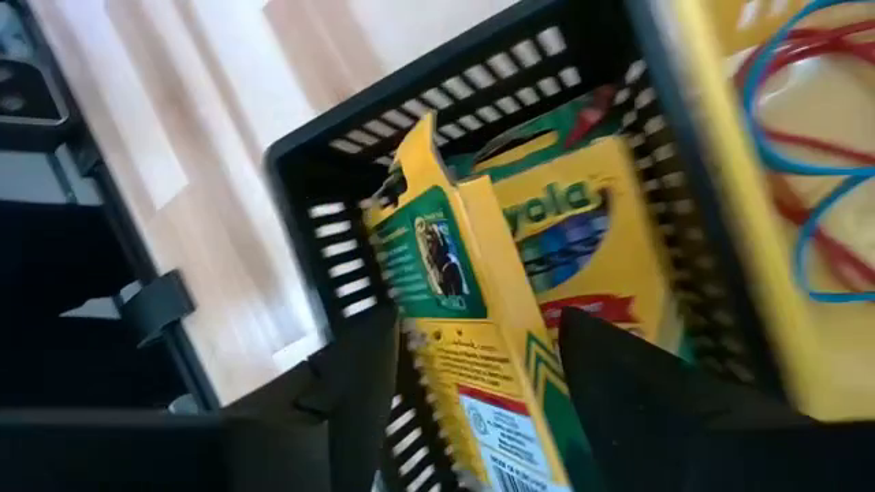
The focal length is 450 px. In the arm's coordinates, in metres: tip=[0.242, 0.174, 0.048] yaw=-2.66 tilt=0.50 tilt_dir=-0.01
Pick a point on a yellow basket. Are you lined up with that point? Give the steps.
Yellow basket: pixel (725, 26)
Where the gripper would land: (535, 280)
Offset right in the picture ≈ 0.053 m
Offset up in the picture ≈ 0.077 m
Picture right, in the arm's axes = (cos(yaw), sin(yaw)) = (cos(-2.66), sin(-2.66)) = (-0.886, -0.463)
Picture up, in the arm's axes = (-sin(yaw), cos(yaw)) = (0.463, -0.886)
Move = offset right · picture right + offset up · picture up = 0.053 · (-0.886, -0.463) + 0.077 · (0.463, -0.886) = (-0.011, -0.093) m
New position = tip + move = (0.242, 0.174) + (-0.011, -0.093) = (0.231, 0.081) m
Distance to move = √((-0.011)² + (-0.093)²) = 0.094 m
Lined up (within 0.02 m)? 0.094 ≥ 0.02, so no
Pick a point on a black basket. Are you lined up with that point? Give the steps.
Black basket: pixel (490, 84)
Where the gripper would land: (535, 280)
Offset right in the picture ≈ -0.006 m
Offset up in the picture ≈ 0.060 m
Picture right, in the arm's axes = (cos(yaw), sin(yaw)) = (cos(-2.66), sin(-2.66)) = (-0.886, -0.463)
Picture up, in the arm's axes = (-sin(yaw), cos(yaw)) = (0.463, -0.886)
Move = offset right · picture right + offset up · picture up = -0.006 · (-0.886, -0.463) + 0.060 · (0.463, -0.886) = (0.033, -0.050) m
New position = tip + move = (0.242, 0.174) + (0.033, -0.050) = (0.275, 0.124) m
Distance to move = √(0.033² + (-0.050)²) = 0.060 m
Lined up (within 0.02 m)? 0.060 ≥ 0.02, so no
